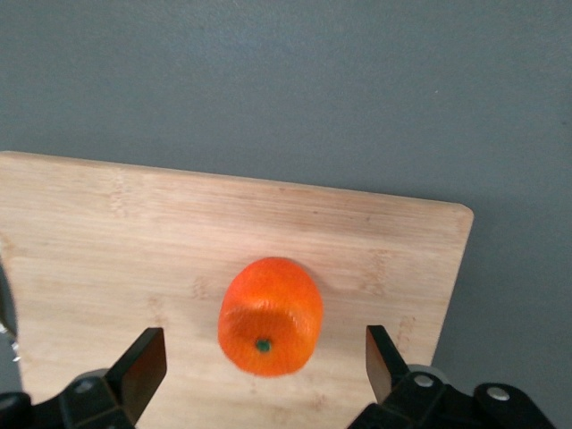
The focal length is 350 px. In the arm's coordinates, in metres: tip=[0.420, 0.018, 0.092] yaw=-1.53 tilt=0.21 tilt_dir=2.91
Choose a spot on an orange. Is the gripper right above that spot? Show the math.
Orange: pixel (271, 315)
Spot straight below the gripper: (274, 309)
Gap right in the image ≈ -0.001 m
Gap up in the image ≈ -0.003 m
Image right, in the arm's axes = (cos(yaw), sin(yaw)) = (cos(-1.53), sin(-1.53)) = (0.041, -0.999)
Image up, in the arm's axes = (-sin(yaw), cos(yaw)) = (0.999, 0.041)
Move = gap right * image right + gap up * image up = -0.001 * (0.041, -0.999) + (-0.003) * (0.999, 0.041) = (-0.003, 0.001) m
Goal = tip + move = (0.420, 0.018) + (-0.003, 0.001) = (0.417, 0.019) m
Distance to move = sqrt((-0.003)^2 + 0.001^2) = 0.003 m
Lined up (within 0.02 m)? 0.003 < 0.02, so yes
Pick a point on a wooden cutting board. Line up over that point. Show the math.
Wooden cutting board: pixel (116, 249)
Spot straight below the gripper: (274, 309)
Gap right in the image ≈ -0.119 m
Gap up in the image ≈ 0.016 m
Image right, in the arm's axes = (cos(yaw), sin(yaw)) = (cos(-1.53), sin(-1.53)) = (0.041, -0.999)
Image up, in the arm's axes = (-sin(yaw), cos(yaw)) = (0.999, 0.041)
Move = gap right * image right + gap up * image up = -0.119 * (0.041, -0.999) + 0.016 * (0.999, 0.041) = (0.011, 0.120) m
Goal = tip + move = (0.420, 0.018) + (0.011, 0.120) = (0.431, 0.138) m
Distance to move = sqrt(0.011^2 + 0.120^2) = 0.121 m
Lined up before the move (within 0.02 m)? 0.121 >= 0.02, so no
